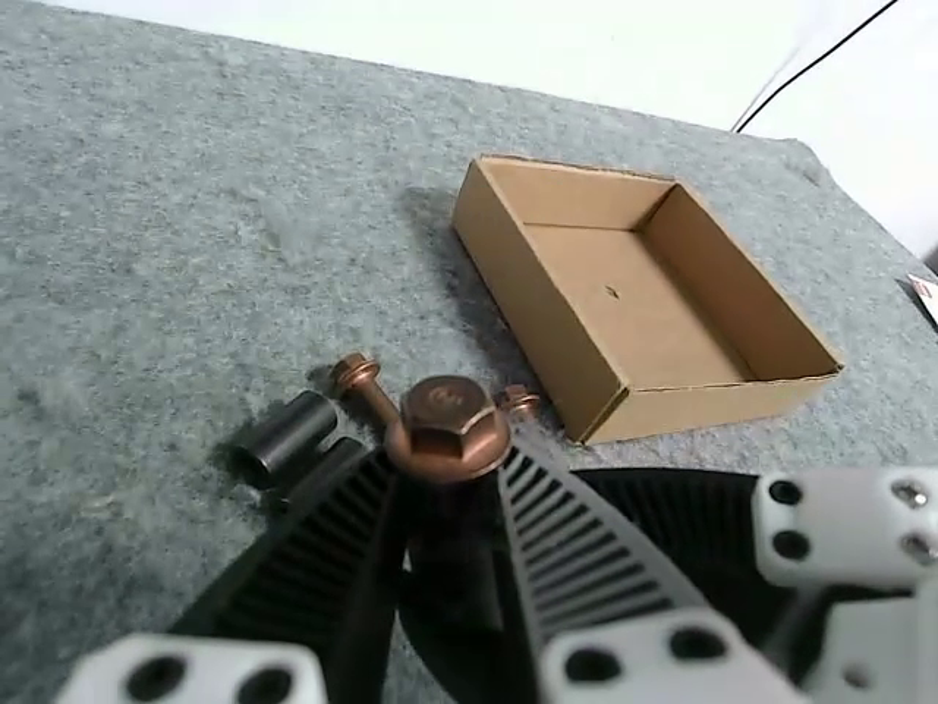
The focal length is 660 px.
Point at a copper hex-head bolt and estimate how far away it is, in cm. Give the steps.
Pixel: (455, 436)
Endpoints: (402, 408), (505, 457)
Apparent size = √((505 − 402)² + (457 − 408)²) = 114 px
True size ≈ 1.8 cm
Distance from the camera = focal length × true size ÷ apparent size = 660 × 1.8 ÷ 114 = 10.4 cm
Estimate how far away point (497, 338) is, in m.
0.293
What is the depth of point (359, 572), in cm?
9.1
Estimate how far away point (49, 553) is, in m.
0.176
